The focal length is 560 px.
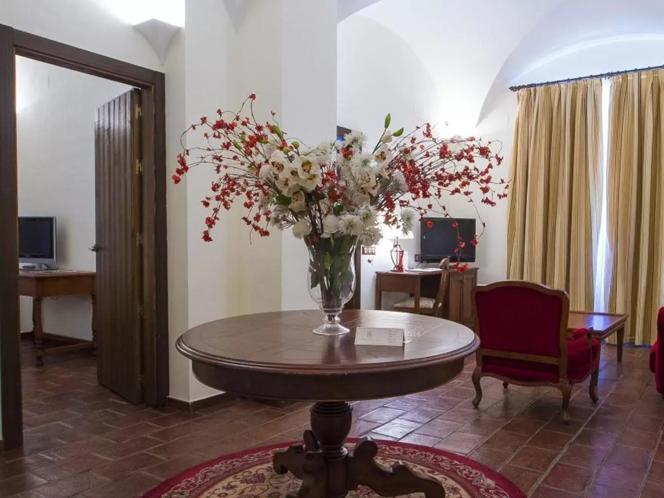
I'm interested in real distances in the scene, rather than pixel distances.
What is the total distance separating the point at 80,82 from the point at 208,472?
15.0 feet

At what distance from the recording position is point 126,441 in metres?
3.18

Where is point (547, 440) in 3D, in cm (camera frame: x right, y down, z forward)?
(126, 112, 304)

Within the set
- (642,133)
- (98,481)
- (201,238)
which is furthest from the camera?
(642,133)

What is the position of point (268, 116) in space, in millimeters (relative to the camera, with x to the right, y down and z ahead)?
(-409, -875, 3890)

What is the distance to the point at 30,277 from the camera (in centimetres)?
506

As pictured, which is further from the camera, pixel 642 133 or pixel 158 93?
pixel 642 133

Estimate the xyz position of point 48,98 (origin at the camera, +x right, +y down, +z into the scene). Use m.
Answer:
(-2.90, -1.52, 6.23)

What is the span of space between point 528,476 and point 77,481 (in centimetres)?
214

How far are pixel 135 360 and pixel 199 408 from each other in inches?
23.3

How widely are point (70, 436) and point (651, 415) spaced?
12.0 ft

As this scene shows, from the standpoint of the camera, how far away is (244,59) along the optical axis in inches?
158

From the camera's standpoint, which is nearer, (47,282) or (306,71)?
(306,71)

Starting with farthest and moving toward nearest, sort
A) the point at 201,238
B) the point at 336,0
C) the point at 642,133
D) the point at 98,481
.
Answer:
the point at 642,133, the point at 336,0, the point at 201,238, the point at 98,481

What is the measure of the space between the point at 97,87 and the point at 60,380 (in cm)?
279

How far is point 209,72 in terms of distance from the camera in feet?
12.9

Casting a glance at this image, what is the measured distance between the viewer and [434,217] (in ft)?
22.9

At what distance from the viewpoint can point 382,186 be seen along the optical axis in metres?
2.08

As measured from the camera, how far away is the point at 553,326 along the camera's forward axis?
340 cm

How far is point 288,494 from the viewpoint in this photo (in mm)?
2264

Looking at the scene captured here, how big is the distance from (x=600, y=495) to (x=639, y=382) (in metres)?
2.40

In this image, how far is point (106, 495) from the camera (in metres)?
2.48

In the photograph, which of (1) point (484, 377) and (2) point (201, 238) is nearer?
(2) point (201, 238)
